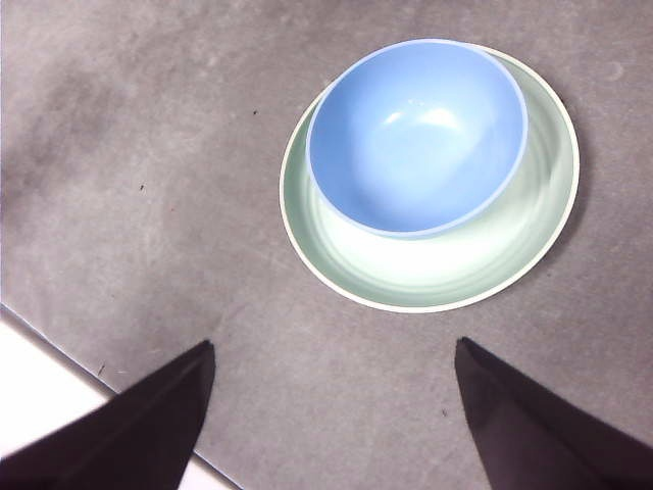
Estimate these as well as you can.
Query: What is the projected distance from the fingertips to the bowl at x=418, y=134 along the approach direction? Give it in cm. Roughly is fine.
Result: Approximately 25 centimeters.
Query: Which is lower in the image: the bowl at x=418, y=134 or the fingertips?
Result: The fingertips are lower in the image.
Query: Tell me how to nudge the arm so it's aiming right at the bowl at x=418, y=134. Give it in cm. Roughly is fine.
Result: The move is 6 centimeters right and 2 centimeters up.
